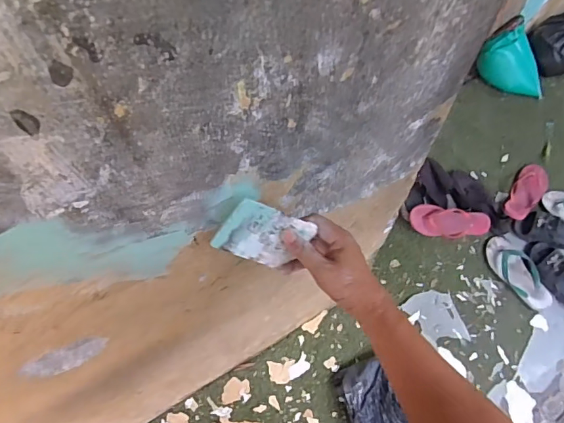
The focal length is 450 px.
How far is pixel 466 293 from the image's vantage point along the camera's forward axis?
1.409 m

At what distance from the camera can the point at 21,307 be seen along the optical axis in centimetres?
44.6

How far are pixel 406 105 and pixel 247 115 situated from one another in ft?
0.835

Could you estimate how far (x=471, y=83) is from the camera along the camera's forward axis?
1.786 m

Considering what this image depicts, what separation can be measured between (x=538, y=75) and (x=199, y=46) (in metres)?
1.843

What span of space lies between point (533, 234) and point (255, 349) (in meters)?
0.949

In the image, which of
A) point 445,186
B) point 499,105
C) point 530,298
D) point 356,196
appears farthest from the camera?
point 499,105

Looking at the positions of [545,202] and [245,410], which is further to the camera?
[545,202]

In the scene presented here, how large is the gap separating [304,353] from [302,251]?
91.5 centimetres

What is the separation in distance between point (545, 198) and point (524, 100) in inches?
16.69

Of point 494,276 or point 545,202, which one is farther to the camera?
point 545,202

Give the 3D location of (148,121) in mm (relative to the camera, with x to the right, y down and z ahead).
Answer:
(-101, -68, 342)

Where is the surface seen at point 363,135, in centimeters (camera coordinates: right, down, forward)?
(10.0, -9.3, 56.7)

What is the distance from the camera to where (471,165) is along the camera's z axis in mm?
1653

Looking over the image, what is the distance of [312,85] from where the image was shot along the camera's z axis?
0.422 m

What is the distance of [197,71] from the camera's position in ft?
1.087

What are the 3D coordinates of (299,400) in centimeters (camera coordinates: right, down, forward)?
(5.1, 55.2, 129.5)

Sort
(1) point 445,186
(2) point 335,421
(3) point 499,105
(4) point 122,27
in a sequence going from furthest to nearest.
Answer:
1. (3) point 499,105
2. (1) point 445,186
3. (2) point 335,421
4. (4) point 122,27

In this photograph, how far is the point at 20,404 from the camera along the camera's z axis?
0.659m

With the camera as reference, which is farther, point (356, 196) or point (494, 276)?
point (494, 276)

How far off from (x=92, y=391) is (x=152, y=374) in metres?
0.135

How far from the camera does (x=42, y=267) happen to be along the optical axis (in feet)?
1.351

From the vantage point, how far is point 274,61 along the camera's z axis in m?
0.367
